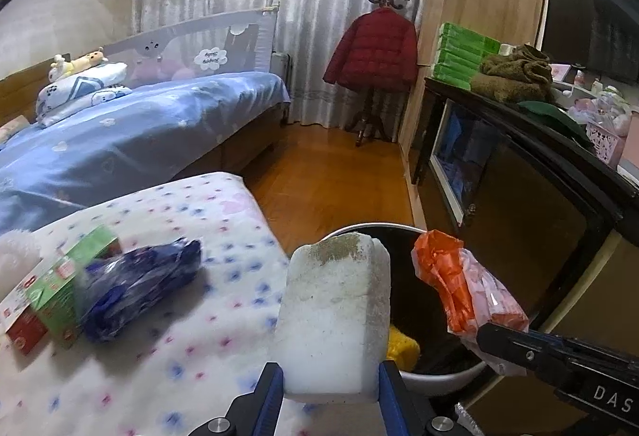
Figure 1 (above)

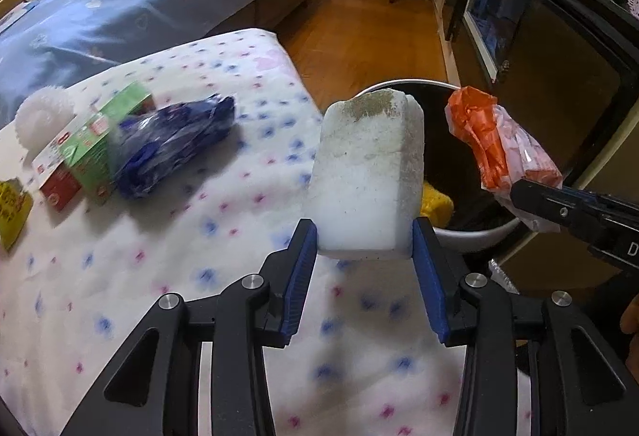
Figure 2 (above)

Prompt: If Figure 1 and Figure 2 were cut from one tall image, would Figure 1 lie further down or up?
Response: up

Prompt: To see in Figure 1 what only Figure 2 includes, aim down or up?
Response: down

